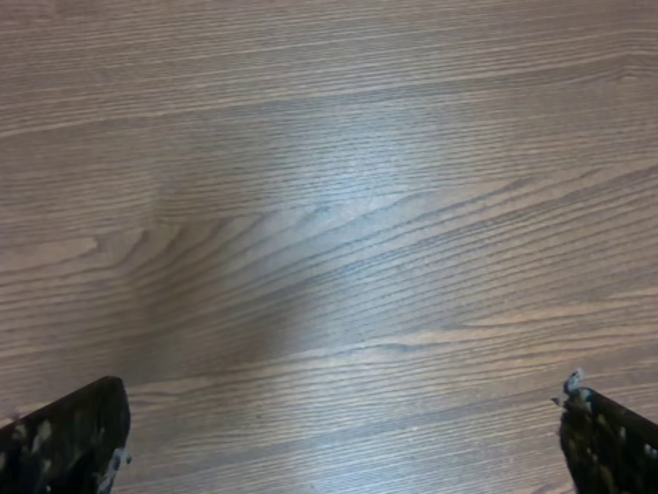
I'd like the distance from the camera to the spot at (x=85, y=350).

0.359 m

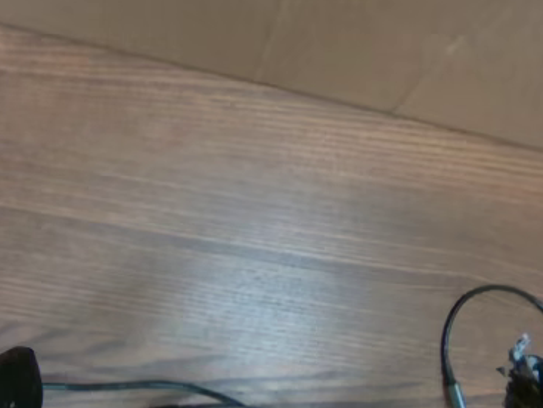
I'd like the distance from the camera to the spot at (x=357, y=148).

0.477 m

